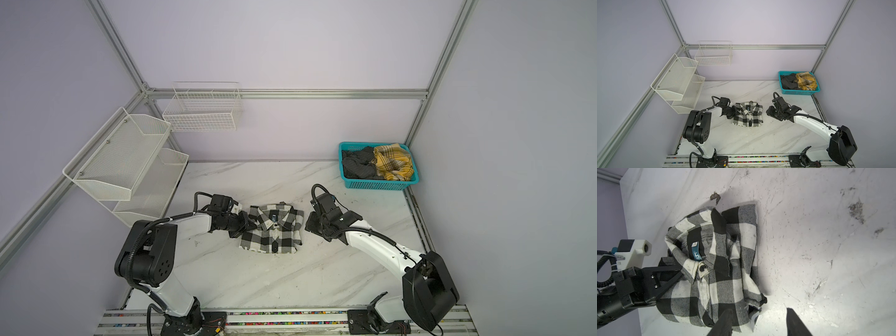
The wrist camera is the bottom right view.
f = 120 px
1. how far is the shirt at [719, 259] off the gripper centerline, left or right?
Left 62mm
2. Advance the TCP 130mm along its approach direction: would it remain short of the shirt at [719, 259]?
No
